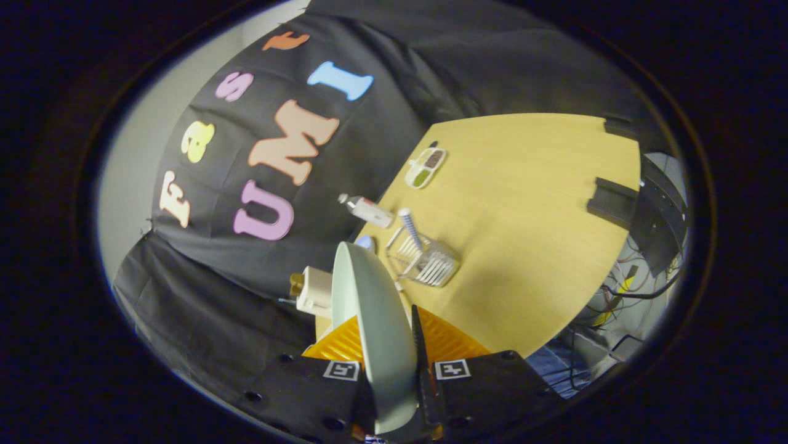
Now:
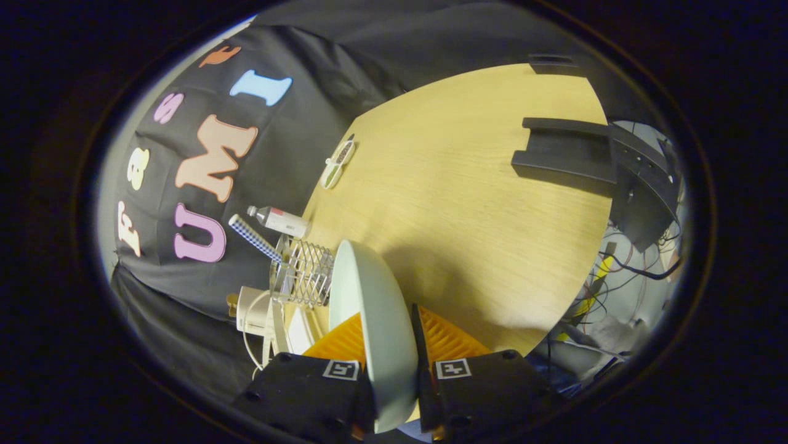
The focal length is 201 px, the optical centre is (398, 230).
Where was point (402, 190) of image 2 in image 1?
[501, 204]
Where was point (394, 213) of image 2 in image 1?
[496, 219]
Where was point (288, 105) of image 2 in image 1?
[369, 102]
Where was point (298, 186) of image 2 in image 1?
[373, 179]
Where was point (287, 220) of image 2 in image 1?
[376, 211]
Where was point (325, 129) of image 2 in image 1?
[404, 131]
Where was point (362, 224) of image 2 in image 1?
[465, 223]
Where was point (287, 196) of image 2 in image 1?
[361, 187]
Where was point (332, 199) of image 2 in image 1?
[423, 198]
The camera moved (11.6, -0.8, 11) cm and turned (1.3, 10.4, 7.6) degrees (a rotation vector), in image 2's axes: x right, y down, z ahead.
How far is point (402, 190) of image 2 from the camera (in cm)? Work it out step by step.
Match in image 1: (501, 204)
Lens distortion: too large to triangulate
Estimated depth ≈ 26.2 cm
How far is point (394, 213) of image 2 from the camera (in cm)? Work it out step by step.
Match in image 1: (496, 219)
Lens distortion: too large to triangulate
Estimated depth ≈ 25.5 cm
